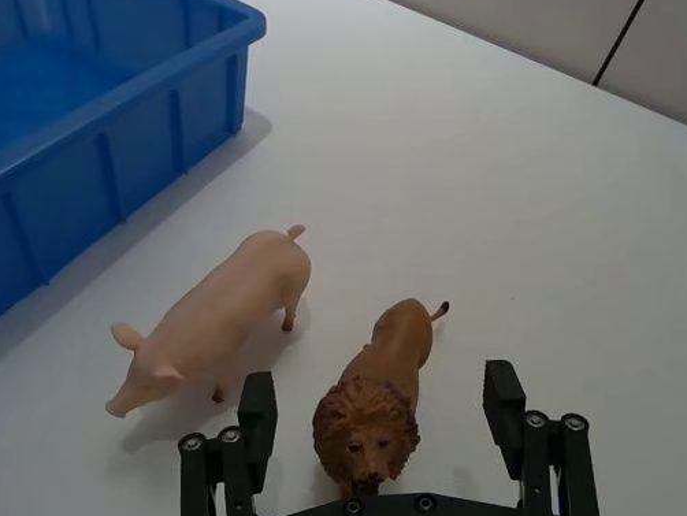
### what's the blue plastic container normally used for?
it's used for storing or carrying things.

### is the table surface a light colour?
yes, it's white

### depth from camera for the pink pig at (210, 316)
(Unit: centimeters) Answer in JSON.
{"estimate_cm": 19.1}

### Find the difference in distance from the camera, the surface at (25, 175) versus the surface at (520, 433). (Unit: centimeters) Answer in JSON.
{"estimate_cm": 4.5}

### Give me the range from the camera to the surface at (47, 14). (Unit: centimeters) Answer in JSON.
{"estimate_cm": 35.4}

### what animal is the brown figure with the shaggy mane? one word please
lion

### What's the range from the camera to the surface at (386, 99), in centimeters? Answer in JSON.
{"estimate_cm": 39.5}

